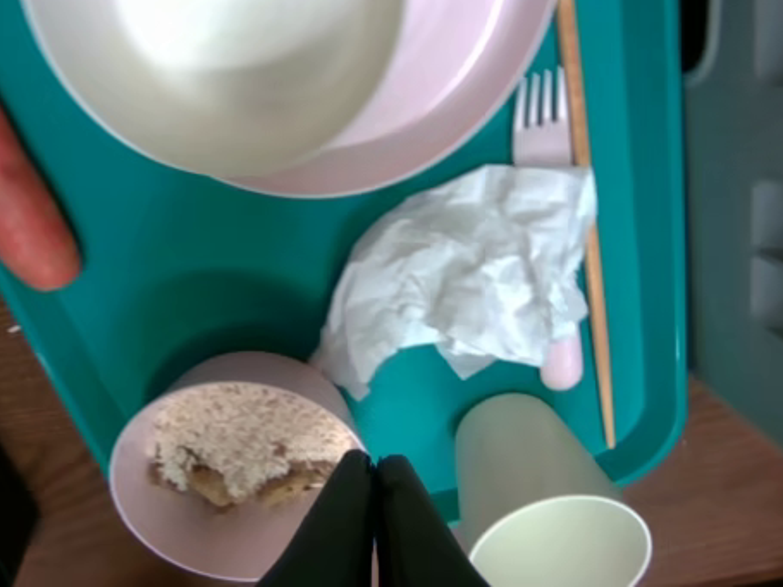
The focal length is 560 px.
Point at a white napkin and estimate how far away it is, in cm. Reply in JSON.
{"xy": [456, 279], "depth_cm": 23.6}
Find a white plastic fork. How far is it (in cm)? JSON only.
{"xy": [541, 114], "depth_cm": 23.5}
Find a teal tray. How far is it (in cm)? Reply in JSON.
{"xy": [193, 288], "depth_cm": 26.4}
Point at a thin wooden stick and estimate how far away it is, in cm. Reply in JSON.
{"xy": [568, 18], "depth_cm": 22.1}
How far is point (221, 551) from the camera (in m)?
0.277
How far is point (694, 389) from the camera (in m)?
0.306
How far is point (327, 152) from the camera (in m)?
0.233
